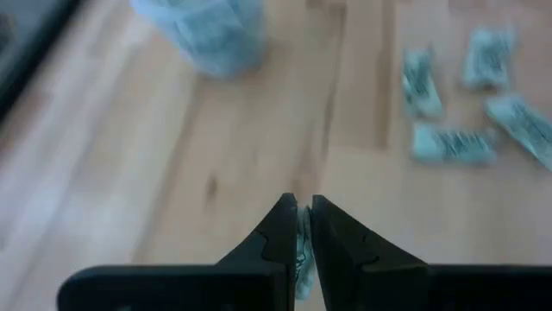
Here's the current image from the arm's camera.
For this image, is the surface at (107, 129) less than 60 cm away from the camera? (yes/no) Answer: yes
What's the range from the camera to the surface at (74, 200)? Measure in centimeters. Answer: 24 cm
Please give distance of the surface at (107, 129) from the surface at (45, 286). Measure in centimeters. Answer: 14 cm
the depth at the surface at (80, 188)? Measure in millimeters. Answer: 247 mm
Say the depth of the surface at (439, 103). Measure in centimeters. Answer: 20 cm
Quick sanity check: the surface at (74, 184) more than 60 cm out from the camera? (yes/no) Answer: no
